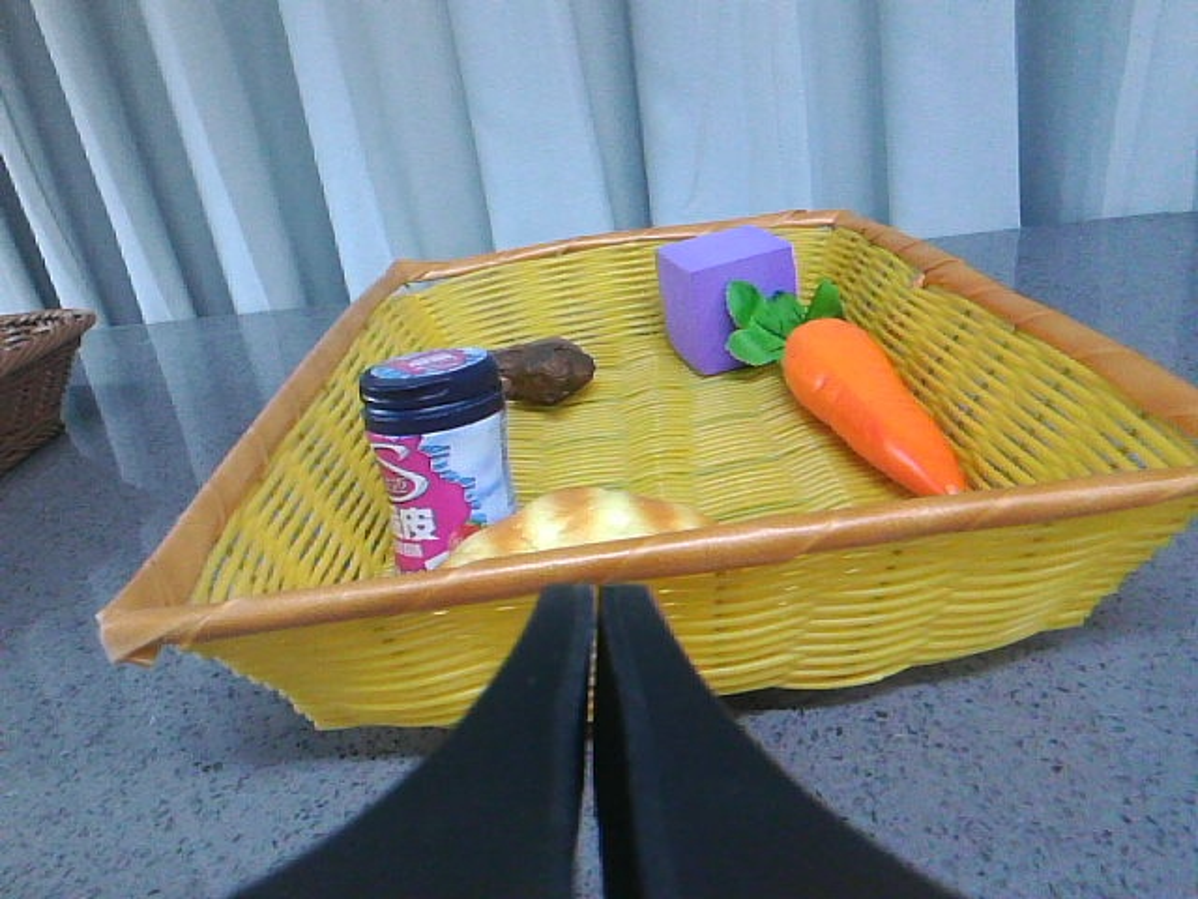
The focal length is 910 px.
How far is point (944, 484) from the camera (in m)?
0.310
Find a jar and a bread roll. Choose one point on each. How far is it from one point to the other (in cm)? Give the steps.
Jar: pixel (435, 412), depth ~ 28.1 cm
Bread roll: pixel (571, 515), depth ~ 27.6 cm
Difference in the image plane ~ 5.2 cm
Depth difference = 28.1 - 27.6 = 0.5 cm
Total distance = sqrt(difference in the image plane**2 + depth difference**2) = sqrt(5.2**2 + 0.5**2) = 5.2 cm
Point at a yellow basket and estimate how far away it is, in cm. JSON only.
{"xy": [830, 579], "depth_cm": 21.8}
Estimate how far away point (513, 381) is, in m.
0.446
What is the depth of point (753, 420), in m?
0.412
